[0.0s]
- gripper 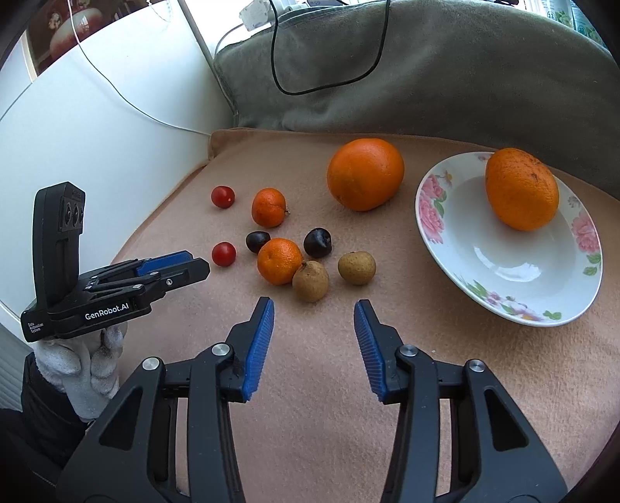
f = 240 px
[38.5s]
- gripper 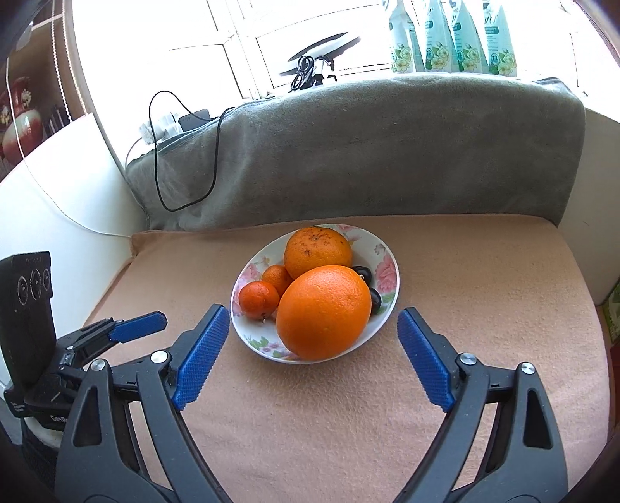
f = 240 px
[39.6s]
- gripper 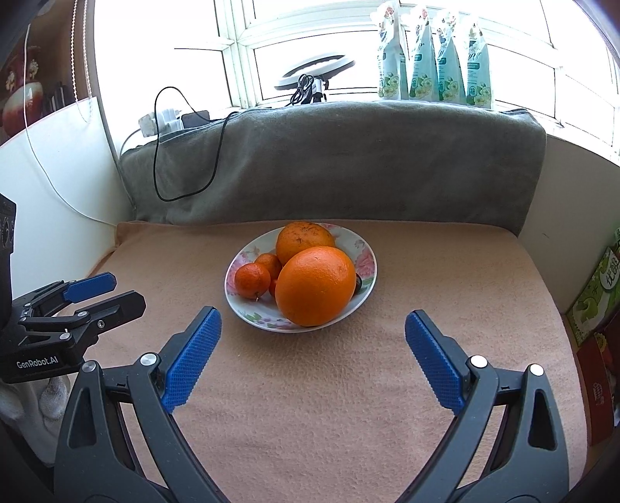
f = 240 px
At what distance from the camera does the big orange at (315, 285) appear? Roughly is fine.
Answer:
188 mm
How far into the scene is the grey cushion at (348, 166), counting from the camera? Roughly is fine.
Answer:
309 mm
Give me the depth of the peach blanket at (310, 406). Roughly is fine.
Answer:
168 mm
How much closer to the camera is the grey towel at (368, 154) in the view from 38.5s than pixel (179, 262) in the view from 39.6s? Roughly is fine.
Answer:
116 mm
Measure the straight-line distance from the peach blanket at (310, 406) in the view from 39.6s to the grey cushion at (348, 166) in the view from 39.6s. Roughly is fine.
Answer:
285 mm
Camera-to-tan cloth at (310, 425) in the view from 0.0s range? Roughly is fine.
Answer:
115 mm
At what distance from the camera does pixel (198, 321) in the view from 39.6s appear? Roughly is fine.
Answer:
93 mm
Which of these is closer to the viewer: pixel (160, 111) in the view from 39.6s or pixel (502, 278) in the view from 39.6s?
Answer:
pixel (502, 278) in the view from 39.6s
